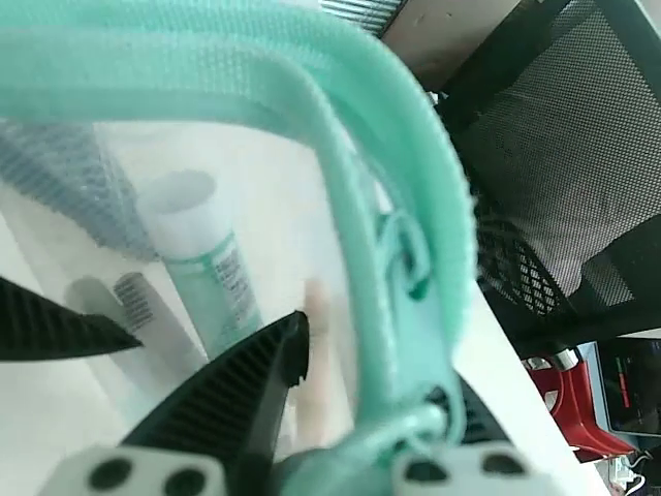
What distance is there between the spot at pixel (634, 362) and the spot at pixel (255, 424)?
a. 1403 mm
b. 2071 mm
a
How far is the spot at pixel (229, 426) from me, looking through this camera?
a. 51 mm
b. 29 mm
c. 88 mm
c
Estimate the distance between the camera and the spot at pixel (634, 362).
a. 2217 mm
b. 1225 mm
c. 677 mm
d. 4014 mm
b
